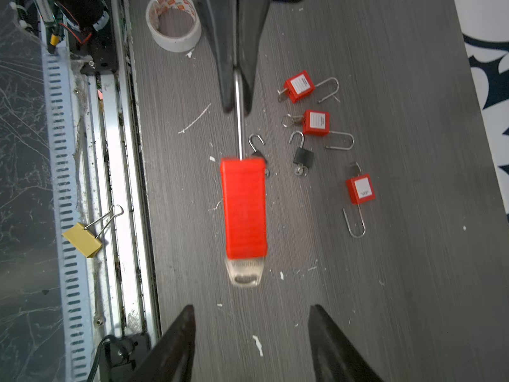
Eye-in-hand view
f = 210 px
If the camera were level and pointing due north, would the yellow binder clip be toward the east or west?
a: west
b: east
Answer:
a: west
An arm moving in from the image's left side grabs the first object it reaches horizontally. Which is it, the black padlock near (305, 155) or the yellow binder clip?
a: the yellow binder clip
b: the black padlock
Answer:
a: the yellow binder clip
Is 'go left' good advice for getting the gripper to the black padlock, judging by the camera view?
a: yes
b: no
Answer:
b: no
